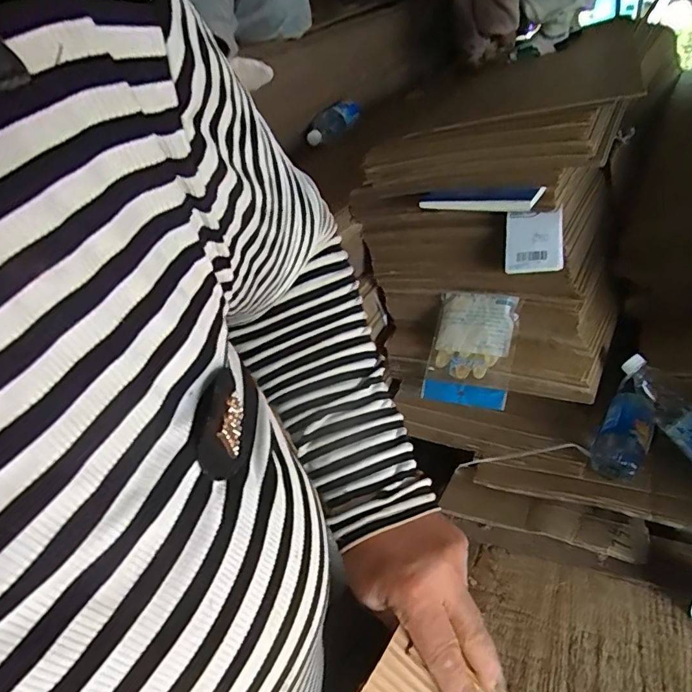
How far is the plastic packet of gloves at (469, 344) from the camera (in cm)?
79.7
